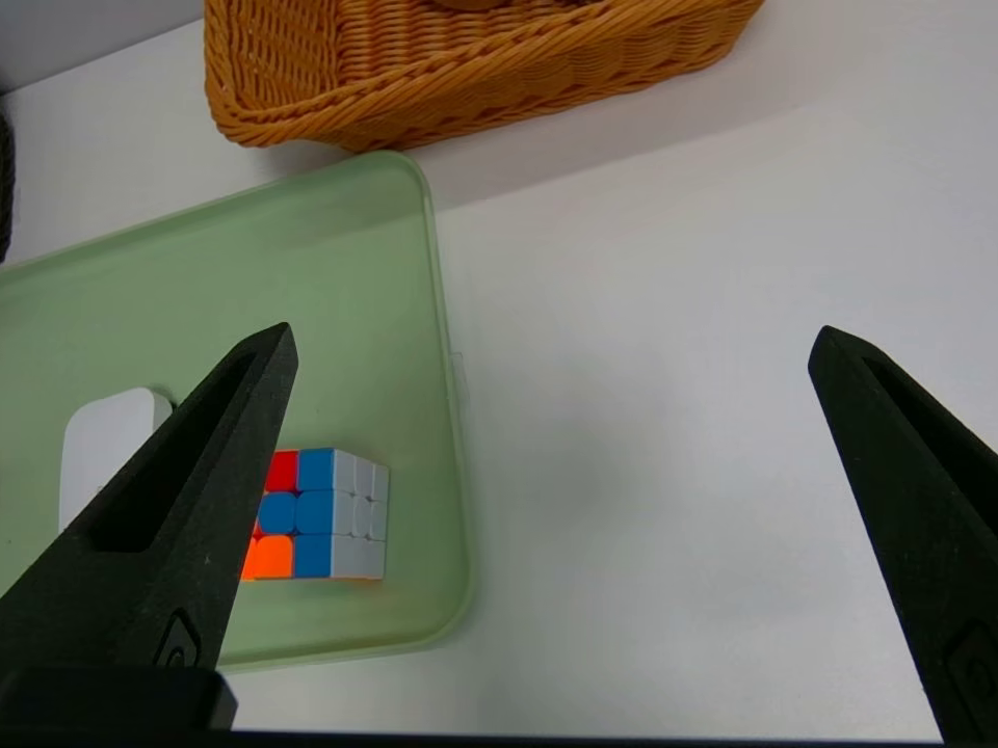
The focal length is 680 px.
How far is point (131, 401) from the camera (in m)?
0.37
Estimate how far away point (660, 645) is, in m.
0.29
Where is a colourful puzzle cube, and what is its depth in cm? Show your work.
Position in the image: (322, 517)
Endpoints: (315, 449), (315, 578)
Apparent span = 578 − 449 = 129 px
True span ≈ 5.4 cm
Distance = focal length × true span ÷ apparent span = 680 × 5.4 ÷ 129 = 28.5 cm
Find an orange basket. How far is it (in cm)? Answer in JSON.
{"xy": [400, 48], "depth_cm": 40.3}
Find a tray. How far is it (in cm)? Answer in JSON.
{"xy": [109, 318], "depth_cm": 42.5}
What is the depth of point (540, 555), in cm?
31.4
